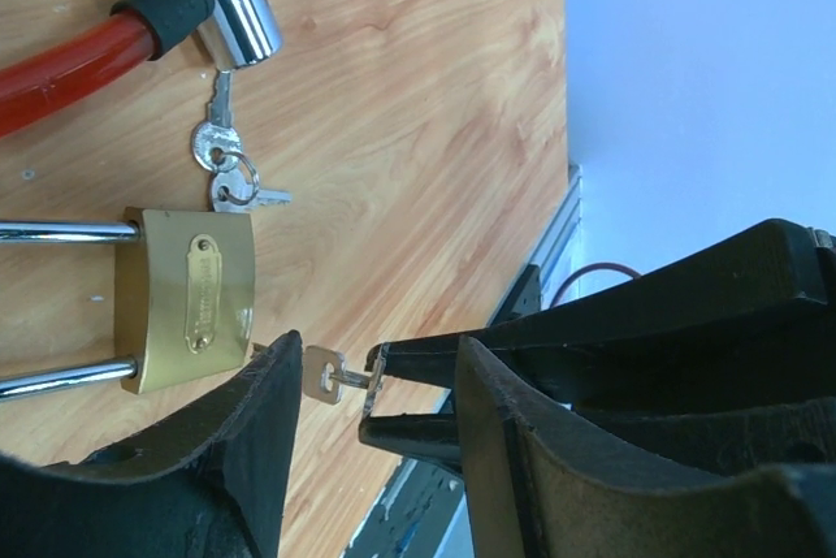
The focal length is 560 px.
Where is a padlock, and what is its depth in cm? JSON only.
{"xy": [183, 288], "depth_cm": 17.5}
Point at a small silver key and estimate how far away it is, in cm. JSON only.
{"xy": [229, 186], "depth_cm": 20.4}
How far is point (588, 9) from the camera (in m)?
0.60
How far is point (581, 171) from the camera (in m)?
0.70
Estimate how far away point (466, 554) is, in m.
0.48
